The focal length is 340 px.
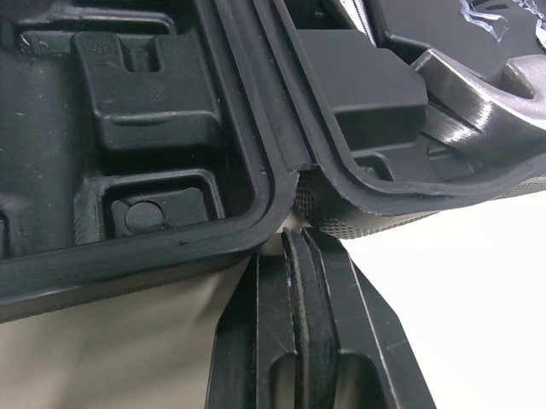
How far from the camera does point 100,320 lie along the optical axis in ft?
0.270

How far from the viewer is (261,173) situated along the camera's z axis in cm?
8.0

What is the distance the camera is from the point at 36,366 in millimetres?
77

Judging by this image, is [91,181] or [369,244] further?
[369,244]

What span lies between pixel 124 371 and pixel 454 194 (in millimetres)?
94

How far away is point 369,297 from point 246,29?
83mm

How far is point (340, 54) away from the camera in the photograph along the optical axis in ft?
0.352

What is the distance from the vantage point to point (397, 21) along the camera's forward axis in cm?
12.0

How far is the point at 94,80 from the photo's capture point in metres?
0.087

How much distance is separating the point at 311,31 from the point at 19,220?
97 mm

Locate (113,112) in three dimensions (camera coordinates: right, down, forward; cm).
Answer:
(-4.1, -2.4, 8.5)

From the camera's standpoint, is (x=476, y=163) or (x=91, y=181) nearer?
(x=91, y=181)

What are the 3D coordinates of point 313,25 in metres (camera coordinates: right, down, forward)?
(0.015, -0.067, 0.123)

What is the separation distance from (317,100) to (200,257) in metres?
0.052

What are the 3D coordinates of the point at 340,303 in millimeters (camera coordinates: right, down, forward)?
(13, 18, 63)

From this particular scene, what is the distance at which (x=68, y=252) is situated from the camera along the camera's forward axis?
62 mm

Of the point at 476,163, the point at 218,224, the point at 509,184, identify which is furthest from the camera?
the point at 476,163

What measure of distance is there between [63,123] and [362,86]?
87mm

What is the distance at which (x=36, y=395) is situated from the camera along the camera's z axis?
2.95 inches

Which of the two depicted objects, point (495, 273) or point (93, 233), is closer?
point (93, 233)

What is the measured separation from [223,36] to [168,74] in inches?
0.79

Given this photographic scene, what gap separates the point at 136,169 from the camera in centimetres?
8.9

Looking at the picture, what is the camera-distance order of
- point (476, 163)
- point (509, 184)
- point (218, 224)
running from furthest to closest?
point (476, 163)
point (509, 184)
point (218, 224)
